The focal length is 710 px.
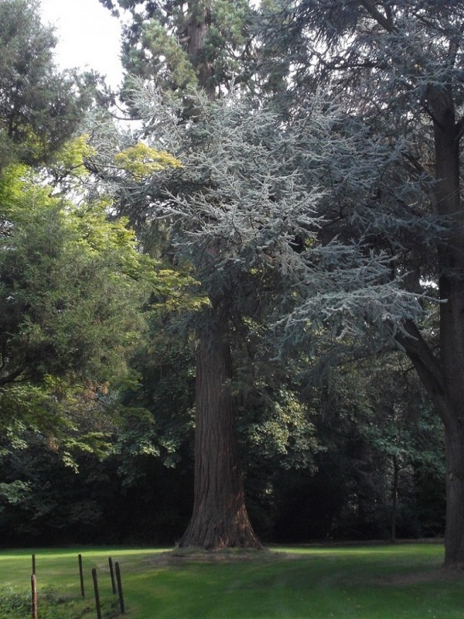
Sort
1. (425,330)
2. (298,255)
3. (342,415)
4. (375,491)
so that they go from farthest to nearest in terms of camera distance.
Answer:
(375,491)
(342,415)
(425,330)
(298,255)

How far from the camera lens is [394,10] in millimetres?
15344

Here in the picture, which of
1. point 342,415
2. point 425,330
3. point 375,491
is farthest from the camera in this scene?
point 375,491

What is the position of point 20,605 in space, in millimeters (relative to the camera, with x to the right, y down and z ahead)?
(-3991, 5582, 13445)

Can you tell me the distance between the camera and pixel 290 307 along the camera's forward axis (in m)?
13.2

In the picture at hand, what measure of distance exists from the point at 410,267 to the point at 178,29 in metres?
11.1

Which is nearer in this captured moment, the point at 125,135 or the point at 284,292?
the point at 284,292

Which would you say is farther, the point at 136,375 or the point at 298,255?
the point at 136,375

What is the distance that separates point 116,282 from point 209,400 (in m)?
7.60

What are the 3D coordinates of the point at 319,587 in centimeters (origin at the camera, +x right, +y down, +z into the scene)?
(158, 501, 1285)

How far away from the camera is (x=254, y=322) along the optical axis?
59.1ft

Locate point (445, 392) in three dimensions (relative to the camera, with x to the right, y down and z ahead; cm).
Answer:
(425, 166, 1422)

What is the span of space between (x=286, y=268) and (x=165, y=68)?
1004cm

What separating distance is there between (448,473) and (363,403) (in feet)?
29.8

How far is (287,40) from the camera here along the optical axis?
15609 millimetres

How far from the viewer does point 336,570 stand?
1502 centimetres

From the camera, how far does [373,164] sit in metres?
13.2

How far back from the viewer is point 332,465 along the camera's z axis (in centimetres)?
2791

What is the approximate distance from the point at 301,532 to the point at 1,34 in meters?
23.8

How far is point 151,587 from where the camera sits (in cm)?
1384

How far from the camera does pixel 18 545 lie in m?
29.3

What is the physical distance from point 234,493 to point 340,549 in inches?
276

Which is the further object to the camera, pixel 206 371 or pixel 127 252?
pixel 206 371
